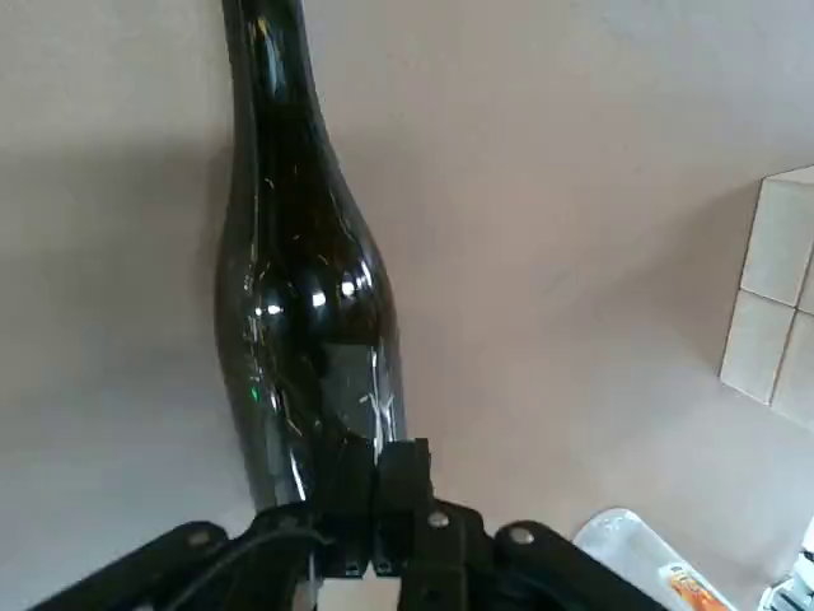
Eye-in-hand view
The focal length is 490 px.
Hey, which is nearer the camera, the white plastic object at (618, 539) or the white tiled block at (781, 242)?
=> The white tiled block
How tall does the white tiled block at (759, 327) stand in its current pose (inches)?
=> 1.7 inches
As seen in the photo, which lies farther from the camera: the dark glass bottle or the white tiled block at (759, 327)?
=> The white tiled block
